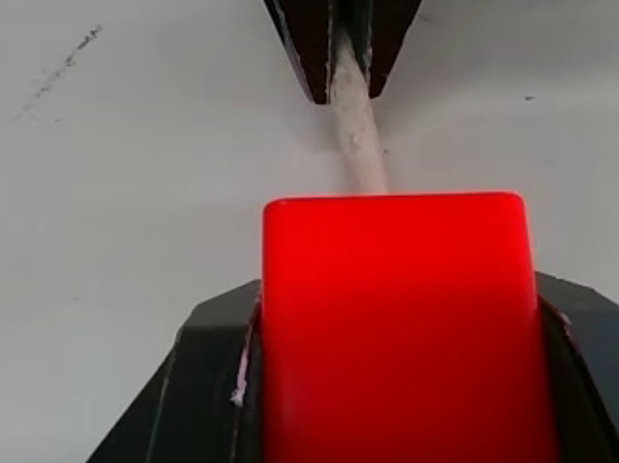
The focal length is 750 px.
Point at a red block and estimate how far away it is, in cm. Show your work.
Pixel: (403, 331)
Endpoints: (262, 338), (539, 331)
Span in the image = √((539 − 262)² + (338 − 331)²) = 277 px
Physical span ≈ 2.8 cm
Depth = focal length × physical span ÷ span in the image = 750 × 2.8 ÷ 277 = 7.6 cm
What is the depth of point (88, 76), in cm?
11.6
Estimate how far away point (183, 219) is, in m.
0.11
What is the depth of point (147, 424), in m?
0.07
